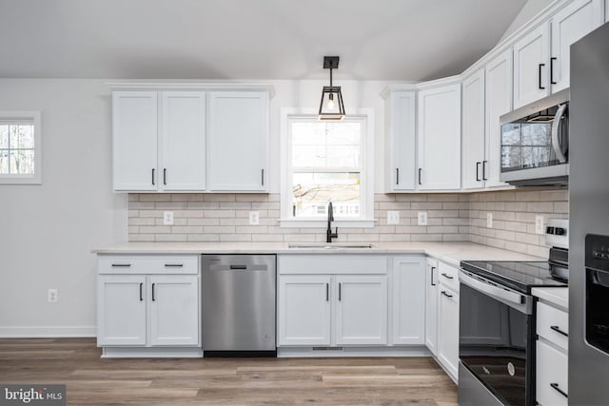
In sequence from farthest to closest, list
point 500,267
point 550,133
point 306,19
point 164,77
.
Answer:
point 164,77
point 306,19
point 500,267
point 550,133

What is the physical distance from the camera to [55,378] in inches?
118

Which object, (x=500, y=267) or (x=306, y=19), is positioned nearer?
(x=500, y=267)

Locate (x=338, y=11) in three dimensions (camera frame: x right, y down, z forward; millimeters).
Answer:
(257, -1453, 3193)

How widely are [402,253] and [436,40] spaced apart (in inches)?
70.0

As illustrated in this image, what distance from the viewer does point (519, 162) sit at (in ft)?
7.43

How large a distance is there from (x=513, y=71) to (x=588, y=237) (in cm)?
173

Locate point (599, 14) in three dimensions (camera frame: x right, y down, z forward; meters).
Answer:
(1.30, -0.83, 1.86)

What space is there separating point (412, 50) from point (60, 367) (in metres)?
3.80

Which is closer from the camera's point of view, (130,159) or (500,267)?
(500,267)

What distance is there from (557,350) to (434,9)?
253 centimetres

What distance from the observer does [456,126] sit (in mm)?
3406

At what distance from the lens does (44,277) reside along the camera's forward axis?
395cm

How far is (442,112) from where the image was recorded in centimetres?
351

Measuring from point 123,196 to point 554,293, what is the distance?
356 cm

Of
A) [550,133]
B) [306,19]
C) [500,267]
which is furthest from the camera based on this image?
[306,19]

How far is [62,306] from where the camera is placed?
3.96 m

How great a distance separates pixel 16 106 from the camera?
393 cm

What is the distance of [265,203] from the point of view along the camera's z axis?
398 centimetres

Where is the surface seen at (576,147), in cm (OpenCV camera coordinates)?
(84, -17, 129)

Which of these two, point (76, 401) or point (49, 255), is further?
point (49, 255)

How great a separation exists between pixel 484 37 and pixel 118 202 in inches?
139

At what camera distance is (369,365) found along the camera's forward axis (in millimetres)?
3270
